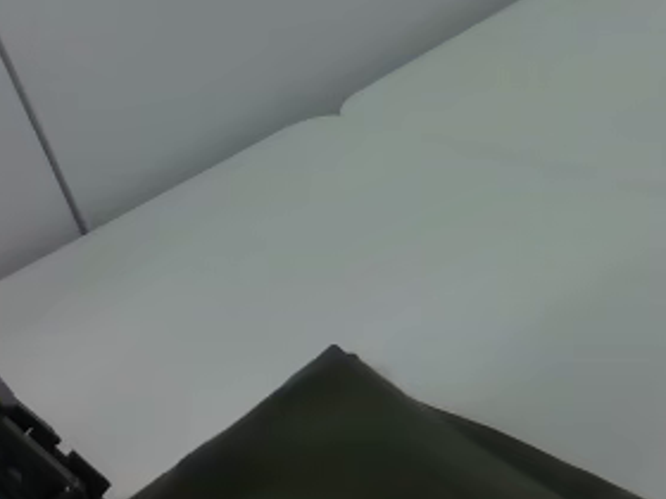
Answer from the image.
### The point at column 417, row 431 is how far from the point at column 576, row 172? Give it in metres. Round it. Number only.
0.21

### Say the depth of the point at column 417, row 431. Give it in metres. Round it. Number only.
0.49

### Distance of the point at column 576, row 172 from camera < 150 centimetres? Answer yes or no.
Yes.

